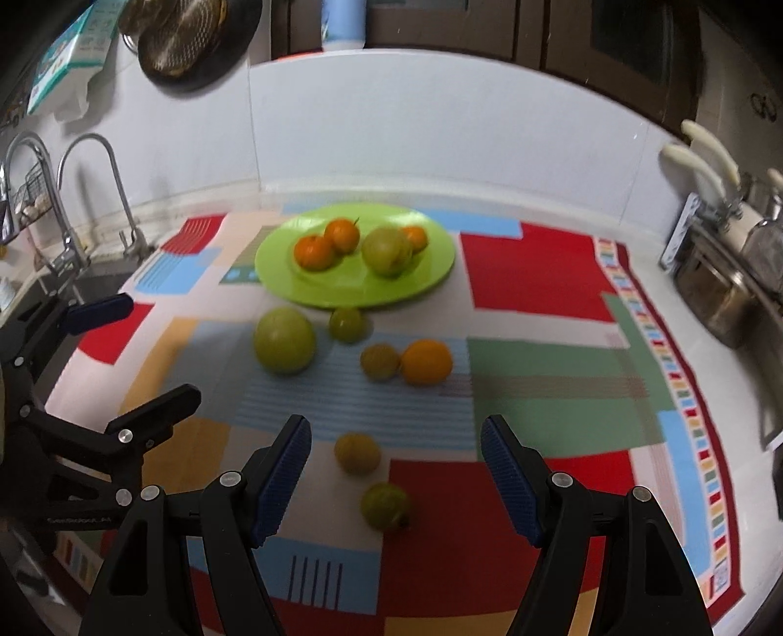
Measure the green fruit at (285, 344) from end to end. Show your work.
Actual size ≈ 4.8 cm
Edge pixels: (273, 309), (295, 373)
Size in pixels = √((295 − 273)² + (373 − 309)²) = 68 px
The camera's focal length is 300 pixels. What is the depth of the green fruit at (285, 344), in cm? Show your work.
Distance from the camera = focal length × actual size / size in pixels = 300 × 4.8 / 68 = 21.2 cm
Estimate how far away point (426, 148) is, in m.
0.348
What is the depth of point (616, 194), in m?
0.346
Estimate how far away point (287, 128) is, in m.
0.326
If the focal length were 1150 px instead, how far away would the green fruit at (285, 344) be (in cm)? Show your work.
Distance from the camera = focal length × actual size / size in pixels = 1150 × 4.8 / 68 = 81.2 cm
